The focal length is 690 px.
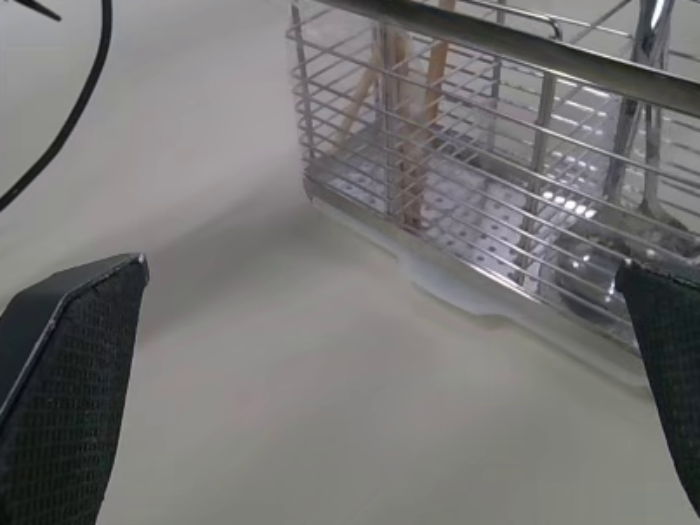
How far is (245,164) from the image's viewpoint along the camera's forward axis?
0.418 metres

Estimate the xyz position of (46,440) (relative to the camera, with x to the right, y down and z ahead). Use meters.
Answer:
(-0.030, 0.017, 0.064)

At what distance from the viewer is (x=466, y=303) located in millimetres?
325

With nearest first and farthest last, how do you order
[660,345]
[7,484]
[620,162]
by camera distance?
[7,484], [660,345], [620,162]

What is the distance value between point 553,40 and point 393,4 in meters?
0.069

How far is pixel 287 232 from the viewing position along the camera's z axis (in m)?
0.371

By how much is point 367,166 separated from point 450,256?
7.9cm

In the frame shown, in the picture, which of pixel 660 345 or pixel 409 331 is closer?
pixel 660 345

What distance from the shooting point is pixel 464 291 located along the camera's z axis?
33.1 centimetres

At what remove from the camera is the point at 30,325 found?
2.74 inches

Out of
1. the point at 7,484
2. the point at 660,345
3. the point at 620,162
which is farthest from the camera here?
the point at 620,162

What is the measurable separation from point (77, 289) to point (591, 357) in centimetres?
26.1

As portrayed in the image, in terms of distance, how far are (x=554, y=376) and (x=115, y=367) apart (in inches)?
9.53

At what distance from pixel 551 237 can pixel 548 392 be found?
6.4 cm

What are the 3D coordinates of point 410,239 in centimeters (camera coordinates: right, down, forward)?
(3.0, -1.2, 34.9)

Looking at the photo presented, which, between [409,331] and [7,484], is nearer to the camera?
[7,484]

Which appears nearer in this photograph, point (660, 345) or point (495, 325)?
point (660, 345)

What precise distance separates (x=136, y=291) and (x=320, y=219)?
0.929 feet

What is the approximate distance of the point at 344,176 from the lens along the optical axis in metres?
0.380

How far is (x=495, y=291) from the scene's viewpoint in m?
0.321

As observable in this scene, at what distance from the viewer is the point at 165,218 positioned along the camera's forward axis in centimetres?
38.4

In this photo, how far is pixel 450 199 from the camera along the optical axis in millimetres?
356

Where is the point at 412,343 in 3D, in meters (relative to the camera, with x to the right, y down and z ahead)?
(0.027, 0.036, 0.313)
